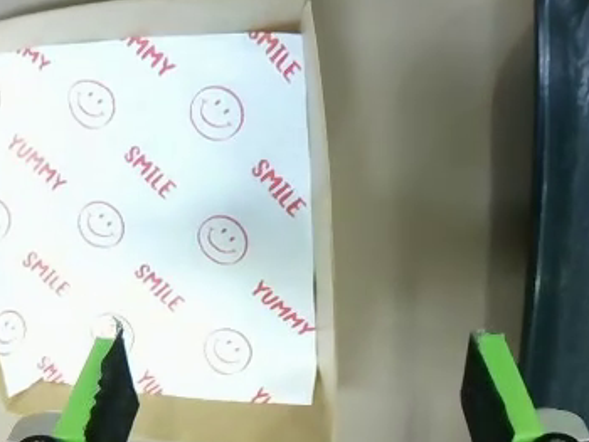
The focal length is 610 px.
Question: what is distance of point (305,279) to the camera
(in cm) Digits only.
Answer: 20.0

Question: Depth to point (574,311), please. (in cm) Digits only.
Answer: 18.9

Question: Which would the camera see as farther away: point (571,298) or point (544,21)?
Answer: point (571,298)

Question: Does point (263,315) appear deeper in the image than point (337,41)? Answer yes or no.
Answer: yes

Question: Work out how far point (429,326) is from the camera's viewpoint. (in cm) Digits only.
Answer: 20.4

